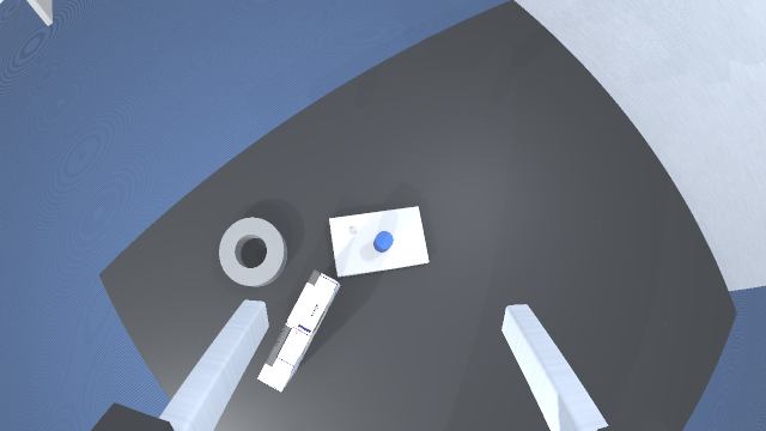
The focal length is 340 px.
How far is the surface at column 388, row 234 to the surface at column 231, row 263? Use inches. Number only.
5.9
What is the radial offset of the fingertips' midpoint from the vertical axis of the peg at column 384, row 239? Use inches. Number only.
2.5
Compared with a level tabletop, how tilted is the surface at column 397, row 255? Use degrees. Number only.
0
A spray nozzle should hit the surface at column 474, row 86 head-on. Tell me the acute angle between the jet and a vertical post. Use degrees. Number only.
0
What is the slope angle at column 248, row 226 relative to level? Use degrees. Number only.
0
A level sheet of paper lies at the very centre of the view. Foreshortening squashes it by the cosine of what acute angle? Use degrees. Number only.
15
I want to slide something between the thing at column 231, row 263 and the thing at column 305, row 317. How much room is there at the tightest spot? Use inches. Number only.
1.4
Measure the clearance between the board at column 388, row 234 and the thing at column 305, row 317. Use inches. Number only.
0.2
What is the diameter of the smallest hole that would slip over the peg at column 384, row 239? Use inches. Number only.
0.6
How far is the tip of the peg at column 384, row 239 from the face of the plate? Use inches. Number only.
0.9
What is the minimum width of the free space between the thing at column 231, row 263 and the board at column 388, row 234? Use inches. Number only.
1.8
